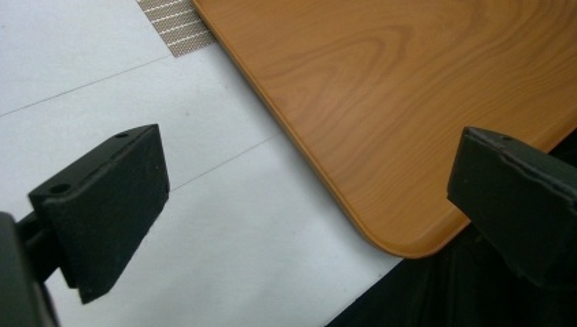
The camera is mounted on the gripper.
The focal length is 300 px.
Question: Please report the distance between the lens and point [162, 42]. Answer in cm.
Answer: about 21.2 centimetres

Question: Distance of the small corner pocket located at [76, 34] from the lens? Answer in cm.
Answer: No small corner pocket in view, so I can't say.

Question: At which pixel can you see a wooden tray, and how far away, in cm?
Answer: [380, 102], 21.4 centimetres

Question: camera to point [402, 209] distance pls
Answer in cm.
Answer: about 18.3 centimetres

